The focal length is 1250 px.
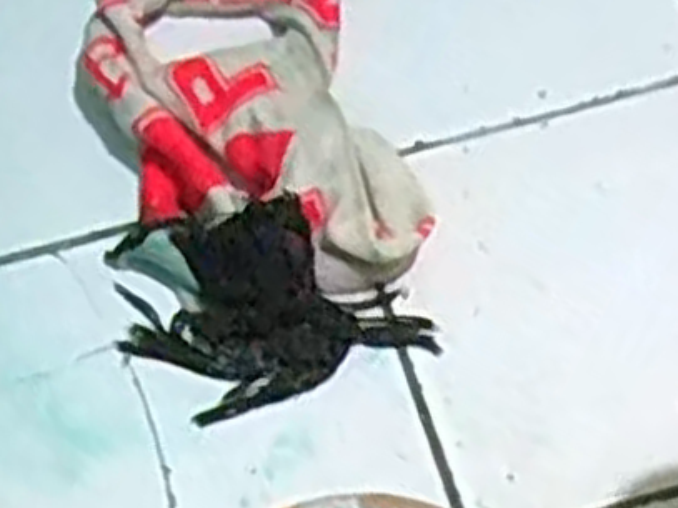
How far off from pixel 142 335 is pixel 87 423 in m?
0.071

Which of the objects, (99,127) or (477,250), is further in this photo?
(99,127)

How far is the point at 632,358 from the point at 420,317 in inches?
5.48

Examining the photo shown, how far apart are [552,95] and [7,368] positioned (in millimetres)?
447

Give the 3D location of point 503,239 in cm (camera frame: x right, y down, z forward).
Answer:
(11.3, -1.0, 86.6)

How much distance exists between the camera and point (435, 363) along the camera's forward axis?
2.690 ft

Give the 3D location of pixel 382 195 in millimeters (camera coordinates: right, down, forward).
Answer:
(30, -40, 858)

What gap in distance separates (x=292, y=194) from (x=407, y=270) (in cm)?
9.4

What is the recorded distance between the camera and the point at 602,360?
2.683 ft

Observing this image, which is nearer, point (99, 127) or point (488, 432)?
point (488, 432)

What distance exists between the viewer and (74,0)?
103.5cm

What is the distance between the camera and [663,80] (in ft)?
3.110

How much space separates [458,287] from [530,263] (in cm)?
5.1

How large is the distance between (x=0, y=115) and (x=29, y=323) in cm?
19.7

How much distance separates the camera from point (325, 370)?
32.62 inches

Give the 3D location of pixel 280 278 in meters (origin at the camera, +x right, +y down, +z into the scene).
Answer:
(-0.039, 0.017, 0.844)

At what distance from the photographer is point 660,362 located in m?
0.810

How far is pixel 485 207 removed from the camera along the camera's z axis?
0.881 metres

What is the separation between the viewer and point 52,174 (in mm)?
945

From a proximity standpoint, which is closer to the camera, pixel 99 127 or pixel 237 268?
pixel 237 268

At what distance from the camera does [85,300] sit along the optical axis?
87.6 cm
